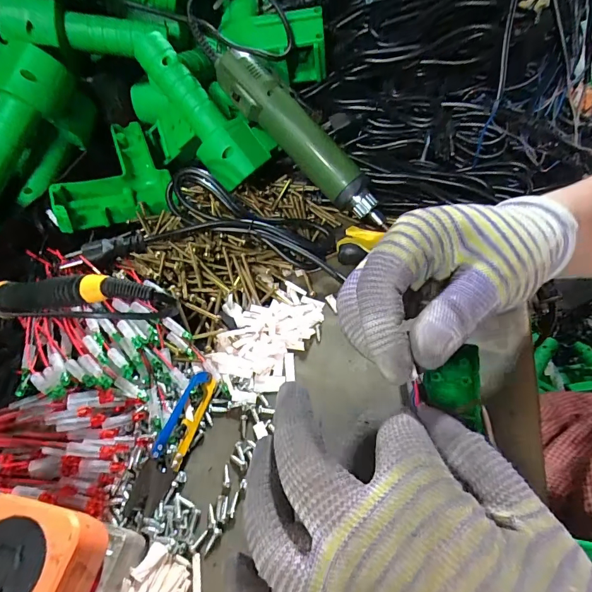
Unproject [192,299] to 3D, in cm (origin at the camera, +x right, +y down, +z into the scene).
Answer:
(-8.7, 0.3, 32.5)

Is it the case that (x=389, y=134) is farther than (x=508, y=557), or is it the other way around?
(x=389, y=134)

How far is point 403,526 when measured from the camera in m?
0.13

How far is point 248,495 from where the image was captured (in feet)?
0.52

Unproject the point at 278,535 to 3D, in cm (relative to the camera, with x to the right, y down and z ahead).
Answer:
(-0.7, 8.8, 14.2)

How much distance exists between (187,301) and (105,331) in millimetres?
66

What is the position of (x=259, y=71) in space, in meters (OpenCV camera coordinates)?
(-0.035, -0.211, 0.364)

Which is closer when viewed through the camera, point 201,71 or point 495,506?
point 495,506

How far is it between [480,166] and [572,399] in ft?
0.94

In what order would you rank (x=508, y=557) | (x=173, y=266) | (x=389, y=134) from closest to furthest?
(x=508, y=557)
(x=173, y=266)
(x=389, y=134)

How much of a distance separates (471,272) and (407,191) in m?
0.22

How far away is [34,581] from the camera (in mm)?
166

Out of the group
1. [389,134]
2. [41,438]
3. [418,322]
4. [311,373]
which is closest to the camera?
[418,322]

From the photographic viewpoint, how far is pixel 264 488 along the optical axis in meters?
0.16

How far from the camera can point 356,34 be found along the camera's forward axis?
41.5 centimetres

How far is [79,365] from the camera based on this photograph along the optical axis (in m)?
0.27

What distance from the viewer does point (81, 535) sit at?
0.18 meters

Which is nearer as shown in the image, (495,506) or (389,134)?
(495,506)

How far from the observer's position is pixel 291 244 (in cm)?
34.9

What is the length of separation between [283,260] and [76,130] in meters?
0.28

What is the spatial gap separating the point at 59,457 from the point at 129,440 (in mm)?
39

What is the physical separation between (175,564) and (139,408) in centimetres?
9.7

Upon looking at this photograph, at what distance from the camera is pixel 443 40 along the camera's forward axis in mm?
361
